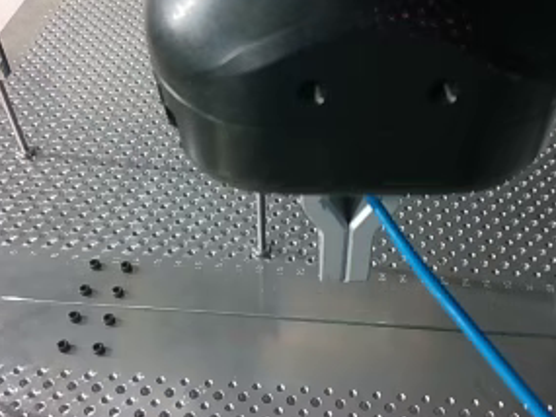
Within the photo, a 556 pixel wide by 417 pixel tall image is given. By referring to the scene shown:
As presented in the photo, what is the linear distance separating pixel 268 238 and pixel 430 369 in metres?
0.204

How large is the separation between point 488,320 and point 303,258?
0.600 ft

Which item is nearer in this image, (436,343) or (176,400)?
(176,400)

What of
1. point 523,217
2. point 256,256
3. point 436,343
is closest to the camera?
point 436,343

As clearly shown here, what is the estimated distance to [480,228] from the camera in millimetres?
613

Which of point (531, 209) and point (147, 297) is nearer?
point (147, 297)

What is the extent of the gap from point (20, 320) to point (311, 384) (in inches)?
10.43

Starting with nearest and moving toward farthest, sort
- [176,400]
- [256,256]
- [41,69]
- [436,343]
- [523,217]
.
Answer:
[176,400] < [436,343] < [256,256] < [523,217] < [41,69]

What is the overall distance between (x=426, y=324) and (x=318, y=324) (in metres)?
0.097

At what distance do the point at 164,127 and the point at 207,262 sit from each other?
0.722 feet

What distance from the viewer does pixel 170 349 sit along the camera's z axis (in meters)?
0.513

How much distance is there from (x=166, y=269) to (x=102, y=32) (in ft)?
1.513

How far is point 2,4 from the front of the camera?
167.6cm

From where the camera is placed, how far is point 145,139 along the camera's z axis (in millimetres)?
712

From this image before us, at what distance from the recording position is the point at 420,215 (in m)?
0.626

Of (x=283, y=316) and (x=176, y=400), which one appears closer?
(x=176, y=400)

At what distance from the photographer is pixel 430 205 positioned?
638 millimetres

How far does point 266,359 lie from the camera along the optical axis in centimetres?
50.6

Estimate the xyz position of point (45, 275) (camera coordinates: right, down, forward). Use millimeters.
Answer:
(-220, 64, 570)

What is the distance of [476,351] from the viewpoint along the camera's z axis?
511mm

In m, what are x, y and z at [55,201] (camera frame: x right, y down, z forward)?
(-0.235, -0.007, 0.639)

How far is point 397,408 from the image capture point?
1.557ft

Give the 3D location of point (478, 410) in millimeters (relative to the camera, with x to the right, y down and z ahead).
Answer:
(163, 164, 474)
